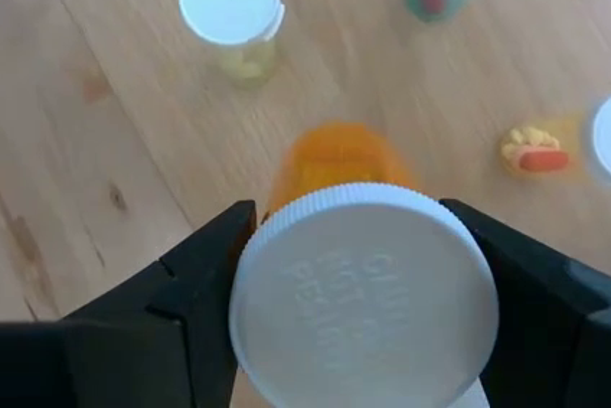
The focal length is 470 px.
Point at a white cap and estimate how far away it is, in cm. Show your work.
Position in the image: (363, 300)
Endpoints: (232, 295), (494, 295)
Size in pixels = 494 - 232 = 262 px
Real size ~ 4.2 cm
Distance = focal length * real size / size in pixels = 470 * 4.2 / 262 = 7.5 cm
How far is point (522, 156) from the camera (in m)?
0.171
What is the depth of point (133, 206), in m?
0.313
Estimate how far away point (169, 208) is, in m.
0.315
